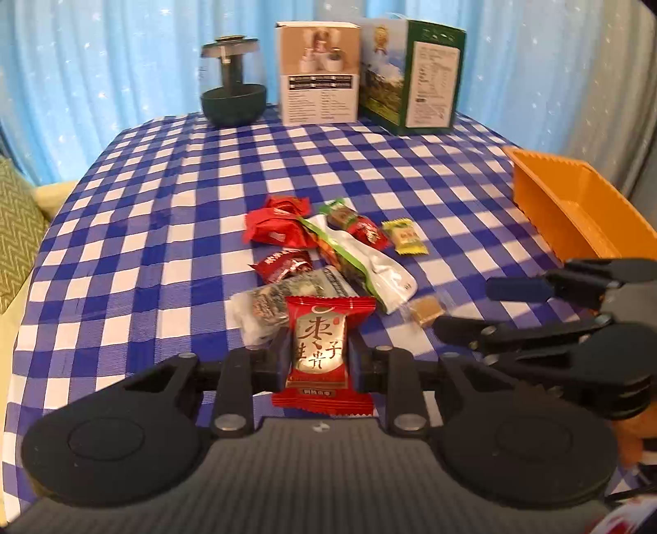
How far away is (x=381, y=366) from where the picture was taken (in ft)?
0.32

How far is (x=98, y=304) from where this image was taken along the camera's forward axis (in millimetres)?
218

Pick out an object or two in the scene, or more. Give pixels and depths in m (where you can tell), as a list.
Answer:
- yellow sweet (405, 237): 0.274 m
- white box (318, 74): 0.445 m
- grey packet (269, 305): 0.205 m
- dark jar (233, 93): 0.478 m
- green sweet (341, 214): 0.294 m
- orange tray (583, 206)

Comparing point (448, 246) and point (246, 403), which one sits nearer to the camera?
point (246, 403)

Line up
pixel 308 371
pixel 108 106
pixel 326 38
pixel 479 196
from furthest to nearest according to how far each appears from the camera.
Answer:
1. pixel 108 106
2. pixel 326 38
3. pixel 479 196
4. pixel 308 371

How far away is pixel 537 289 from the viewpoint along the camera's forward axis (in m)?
0.16

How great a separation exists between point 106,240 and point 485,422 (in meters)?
0.35

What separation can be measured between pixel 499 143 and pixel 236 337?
0.57 meters

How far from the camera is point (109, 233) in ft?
0.93

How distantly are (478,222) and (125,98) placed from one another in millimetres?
961

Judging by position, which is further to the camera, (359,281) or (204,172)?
(204,172)

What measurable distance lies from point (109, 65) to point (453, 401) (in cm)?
102.2

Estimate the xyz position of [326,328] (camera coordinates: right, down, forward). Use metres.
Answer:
(0.003, 0.033, 0.147)

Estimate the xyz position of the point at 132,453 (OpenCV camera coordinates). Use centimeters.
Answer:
(-3.7, 3.8, 4.3)

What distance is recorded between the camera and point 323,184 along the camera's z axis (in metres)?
0.35

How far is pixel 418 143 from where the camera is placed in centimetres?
44.3

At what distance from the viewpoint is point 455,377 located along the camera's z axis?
77 millimetres

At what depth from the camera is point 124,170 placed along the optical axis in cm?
39.2
